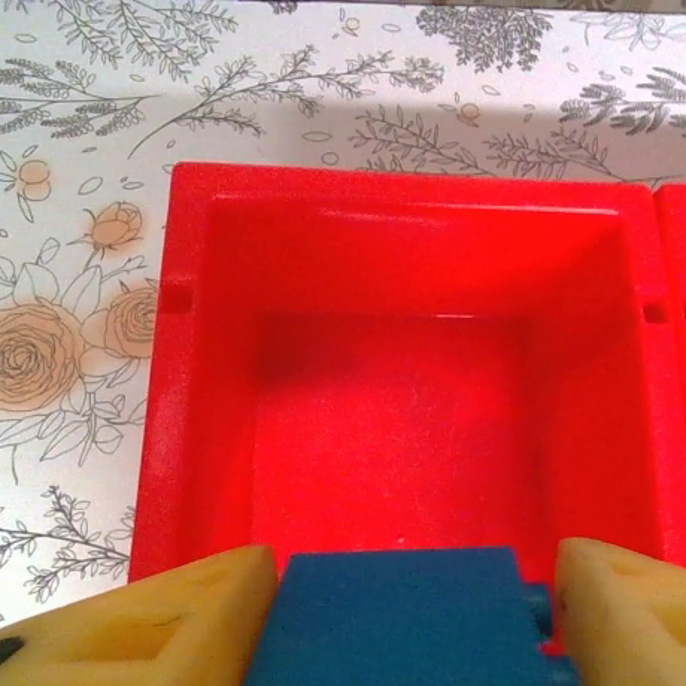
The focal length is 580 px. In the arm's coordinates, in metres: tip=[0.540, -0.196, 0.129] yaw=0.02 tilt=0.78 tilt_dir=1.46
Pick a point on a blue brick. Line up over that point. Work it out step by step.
Blue brick: pixel (409, 627)
Where the gripper would land: (417, 571)
Gap right in the image ~ -0.003 m
Gap up in the image ~ -0.007 m
Image right, in the arm's axes = (cos(yaw), sin(yaw)) = (cos(0.02), sin(0.02)) = (1.000, 0.020)
Image up, in the arm's axes = (-sin(yaw), cos(yaw)) = (-0.020, 1.000)
Move = gap right * image right + gap up * image up = -0.003 * (1.000, 0.020) + (-0.007) * (-0.020, 1.000) = (-0.003, -0.007) m
Goal = tip + move = (0.540, -0.196) + (-0.003, -0.007) = (0.537, -0.203) m
Distance to move = sqrt((-0.003)**2 + (-0.007)**2) = 0.008 m
Already lined up (within 0.02 m)? 0.008 < 0.02, so yes
